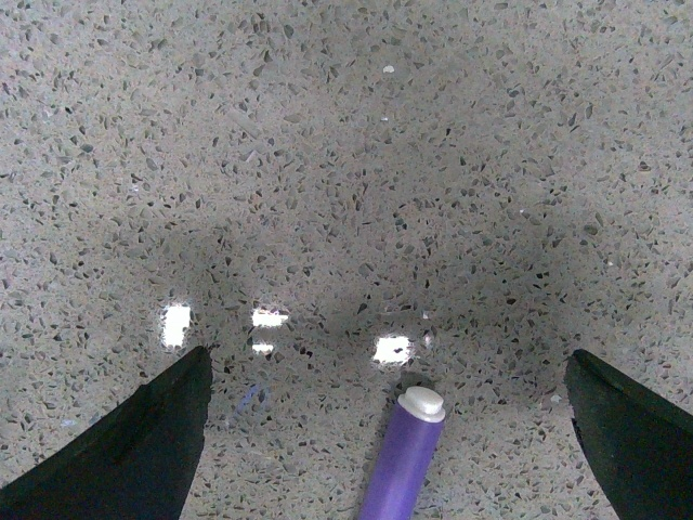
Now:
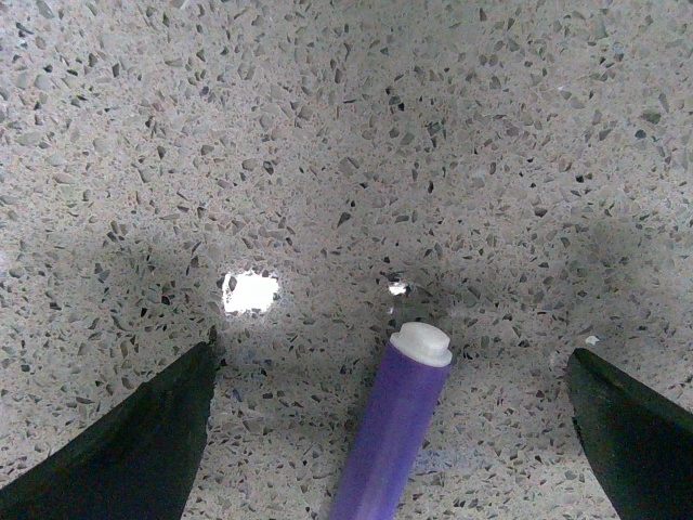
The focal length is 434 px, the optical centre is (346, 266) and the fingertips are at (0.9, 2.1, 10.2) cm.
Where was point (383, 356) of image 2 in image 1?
[393, 413]
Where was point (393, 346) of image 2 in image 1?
[399, 404]
